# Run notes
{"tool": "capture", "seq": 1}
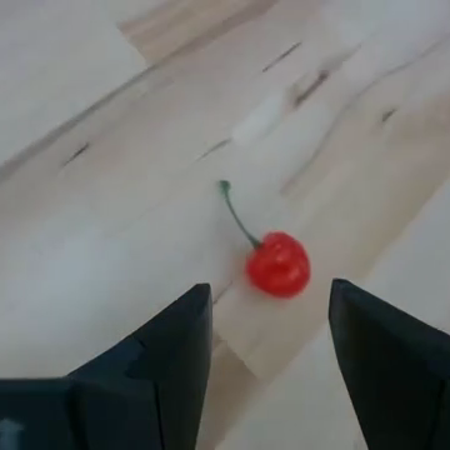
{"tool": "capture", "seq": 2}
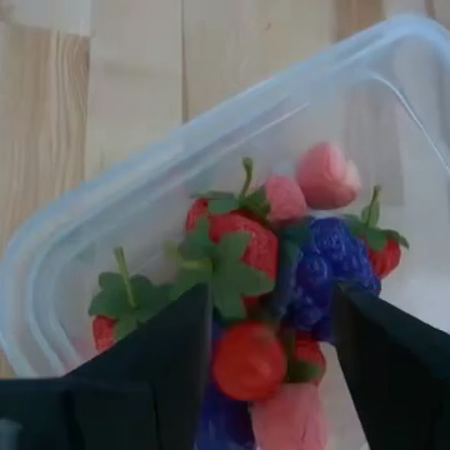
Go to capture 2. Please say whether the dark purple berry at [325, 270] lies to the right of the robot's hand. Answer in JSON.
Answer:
{"value": true}
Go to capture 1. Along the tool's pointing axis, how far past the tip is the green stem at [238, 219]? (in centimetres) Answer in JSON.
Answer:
{"value_cm": 6.6}
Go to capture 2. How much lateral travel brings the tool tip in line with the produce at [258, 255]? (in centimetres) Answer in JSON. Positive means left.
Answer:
{"left_cm": 0.1}
